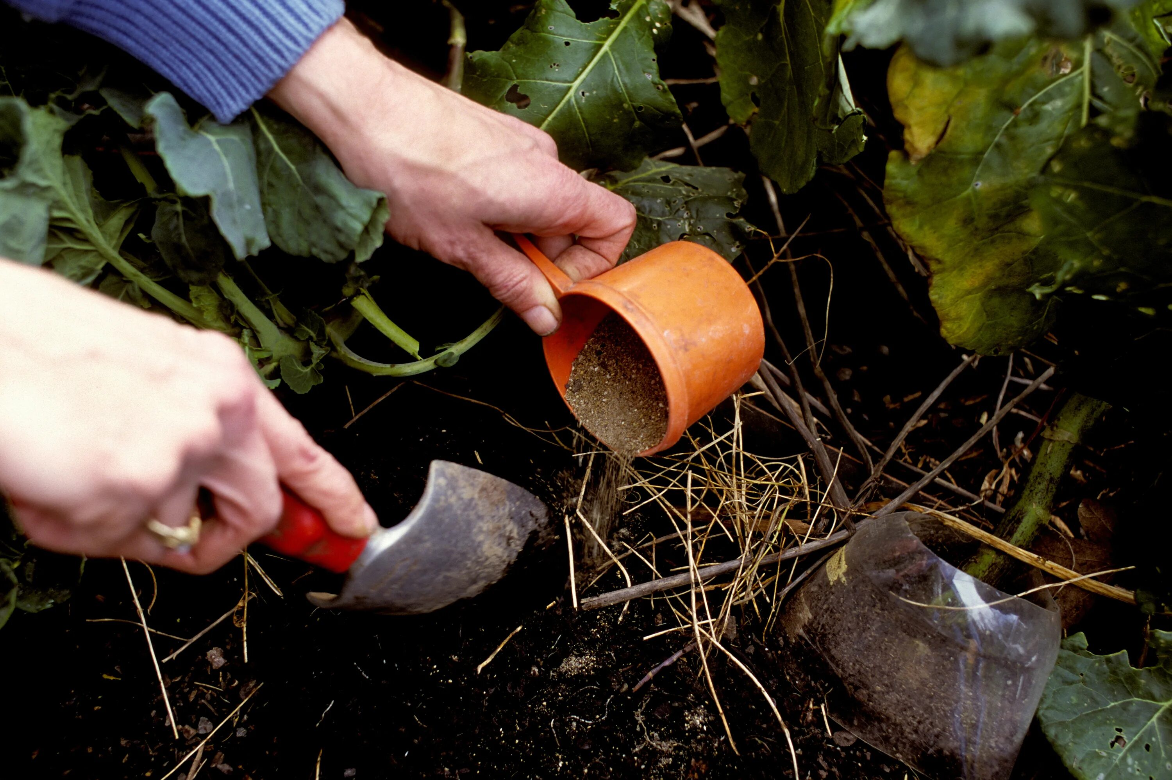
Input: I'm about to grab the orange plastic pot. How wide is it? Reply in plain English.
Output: Maybe 0.077 m.
